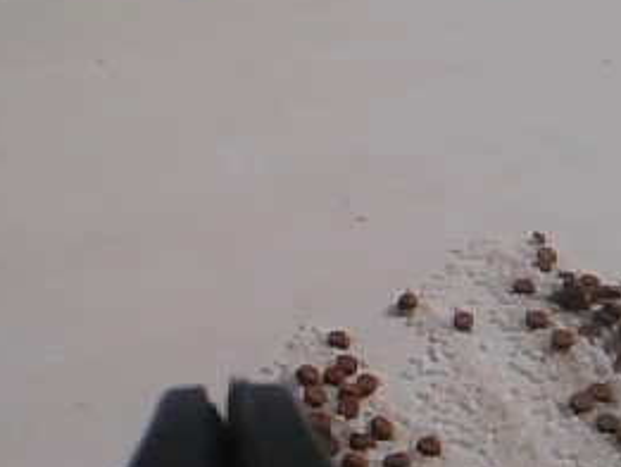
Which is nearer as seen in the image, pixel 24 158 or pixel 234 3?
pixel 24 158

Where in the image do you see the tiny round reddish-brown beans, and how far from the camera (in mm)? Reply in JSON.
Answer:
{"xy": [581, 408], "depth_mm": 400}

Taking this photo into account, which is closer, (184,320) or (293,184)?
(184,320)

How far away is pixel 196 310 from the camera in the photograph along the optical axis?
1.436 ft

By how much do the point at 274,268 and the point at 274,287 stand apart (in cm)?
1.2

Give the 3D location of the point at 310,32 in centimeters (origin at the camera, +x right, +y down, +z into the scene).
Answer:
(0.0, -11.0, 63.9)

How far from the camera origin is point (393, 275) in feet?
1.506

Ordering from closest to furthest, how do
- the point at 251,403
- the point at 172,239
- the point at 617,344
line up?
the point at 251,403 < the point at 617,344 < the point at 172,239

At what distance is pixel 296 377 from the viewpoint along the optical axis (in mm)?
409

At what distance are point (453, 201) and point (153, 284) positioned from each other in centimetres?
13.5

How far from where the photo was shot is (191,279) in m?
0.454

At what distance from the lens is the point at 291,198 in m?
0.502

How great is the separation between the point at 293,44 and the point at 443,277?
21.3 cm

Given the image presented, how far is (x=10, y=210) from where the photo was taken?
0.490 meters

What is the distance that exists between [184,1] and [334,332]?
308 millimetres

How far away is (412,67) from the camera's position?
60.2cm

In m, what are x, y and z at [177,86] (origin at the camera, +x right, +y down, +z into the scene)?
(-0.067, -0.074, 0.583)

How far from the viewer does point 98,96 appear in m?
0.576
